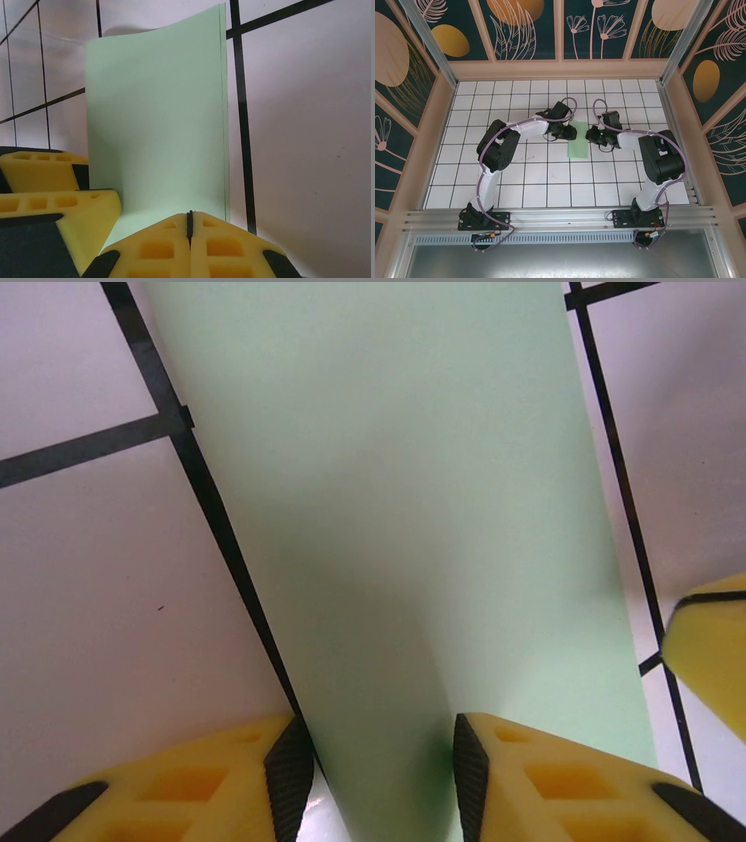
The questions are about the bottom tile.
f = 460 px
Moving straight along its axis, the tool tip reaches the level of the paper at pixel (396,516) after 2.1 centimeters.
